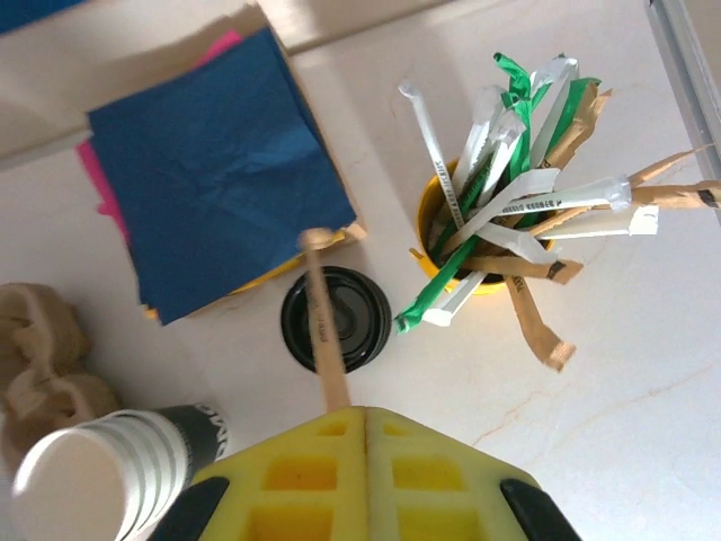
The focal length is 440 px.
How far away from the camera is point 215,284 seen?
1.274 ft

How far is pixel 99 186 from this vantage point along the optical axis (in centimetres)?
42.4

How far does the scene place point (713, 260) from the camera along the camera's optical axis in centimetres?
36.9

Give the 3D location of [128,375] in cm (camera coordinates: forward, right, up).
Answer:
(46.6, -24.3, -11.2)

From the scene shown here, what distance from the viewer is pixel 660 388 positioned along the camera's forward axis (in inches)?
14.39

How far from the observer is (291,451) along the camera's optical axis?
7.2 centimetres

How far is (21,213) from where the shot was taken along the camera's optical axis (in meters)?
0.521

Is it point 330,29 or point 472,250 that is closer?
point 472,250

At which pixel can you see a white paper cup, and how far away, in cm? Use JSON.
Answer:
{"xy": [96, 478], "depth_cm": 28.6}

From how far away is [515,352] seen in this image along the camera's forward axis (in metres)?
0.392

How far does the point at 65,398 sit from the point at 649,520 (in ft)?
1.717

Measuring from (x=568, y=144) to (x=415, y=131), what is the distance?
21.3 centimetres

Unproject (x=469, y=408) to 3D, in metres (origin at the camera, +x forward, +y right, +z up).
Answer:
(0.394, 0.099, -0.123)

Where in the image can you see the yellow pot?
(429,254)

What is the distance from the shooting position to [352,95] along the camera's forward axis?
45.3 centimetres

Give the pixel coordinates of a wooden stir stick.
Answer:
(321, 320)

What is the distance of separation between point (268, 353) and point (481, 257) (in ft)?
0.781

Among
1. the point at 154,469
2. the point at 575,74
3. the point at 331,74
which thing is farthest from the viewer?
the point at 331,74

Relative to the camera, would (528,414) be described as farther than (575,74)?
Yes

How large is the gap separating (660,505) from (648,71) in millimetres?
376
